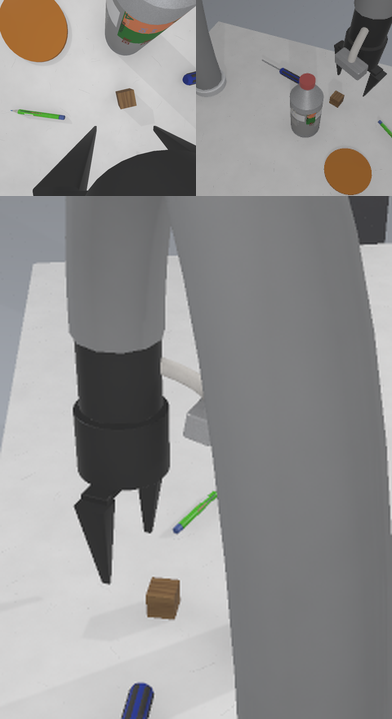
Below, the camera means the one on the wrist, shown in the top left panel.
**Question:** Estimate the distance that separates the point at x=143, y=147 and the cube @ x=126, y=98.
**Answer:** Estimated: 11.9 cm.

**Question:** distance camera the coaster @ x=33, y=28
**Answer:** Close to 16.5 cm.

**Question:** camera-to-pen @ x=39, y=114 minus camera-to-cube @ x=126, y=98?
**Answer:** The pen @ x=39, y=114 sits 3.2 cm further back.

**Question:** What's the distance to the point at x=153, y=58 from the camera position?
**Answer:** Around 16.5 cm.

**Question:** I'm wondering how far the pen @ x=39, y=114 is from the coaster @ x=33, y=28.
**Answer:** They're about 13.4 cm apart.

**Question:** From where the camera is, is the point at x=72, y=40 the more distant one compared to the point at x=143, y=147? True or false?
**Answer:** false

